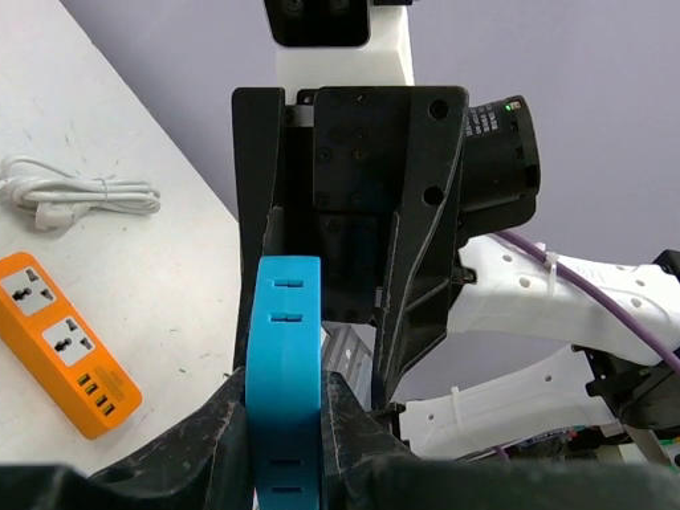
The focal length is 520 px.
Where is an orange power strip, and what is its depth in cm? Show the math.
Location: (15, 294)
Endpoints: (27, 366), (82, 319)
Apparent size = √((82 - 27)² + (366 - 319)²) = 72 px
Actual size ≈ 5.6 cm
Depth = focal length × actual size / apparent size = 520 × 5.6 / 72 = 40.4 cm
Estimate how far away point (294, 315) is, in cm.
12.4
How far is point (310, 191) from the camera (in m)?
0.227
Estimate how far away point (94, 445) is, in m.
0.432
